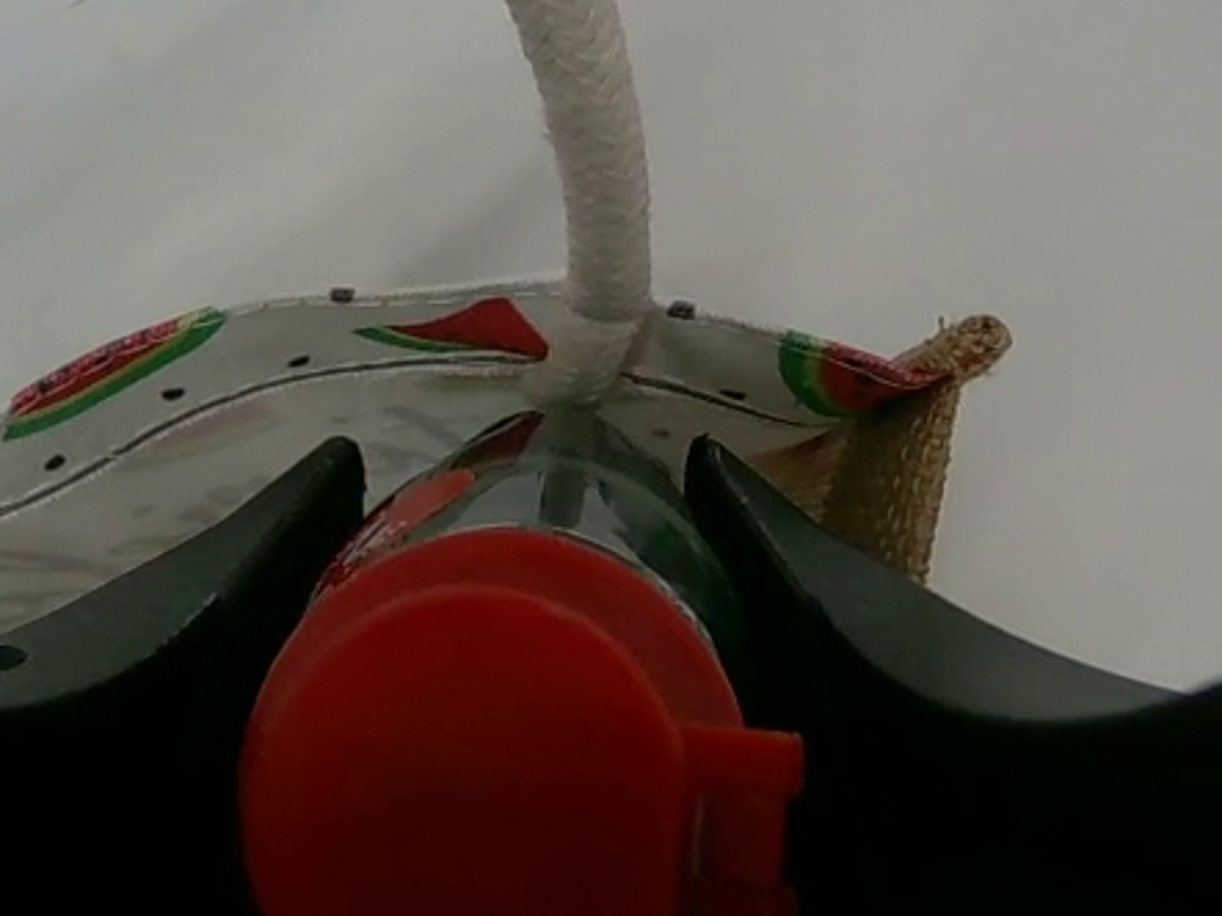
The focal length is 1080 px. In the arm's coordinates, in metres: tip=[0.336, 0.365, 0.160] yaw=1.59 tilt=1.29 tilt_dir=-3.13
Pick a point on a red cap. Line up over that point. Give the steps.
Red cap: at (473, 782)
Going straight down, the gripper lands at: (518, 612)
Gap right in the image ≈ -0.005 m
Gap up in the image ≈ -0.042 m
Image right, in the arm's axes = (cos(yaw), sin(yaw)) = (cos(1.59), sin(1.59)) = (-0.019, 1.000)
Image up, in the arm's axes = (-sin(yaw), cos(yaw)) = (-1.000, -0.019)
Move = gap right · image right + gap up · image up = -0.005 · (-0.019, 1.000) + (-0.042) · (-1.000, -0.019) = (0.042, -0.004) m
Target = tip + move = (0.336, 0.365) + (0.042, -0.004) = (0.378, 0.361) m
Distance to move = √(0.042² + (-0.004)²) = 0.042 m
Already lined up (within 0.02 m)? 0.042 ≥ 0.02, so no
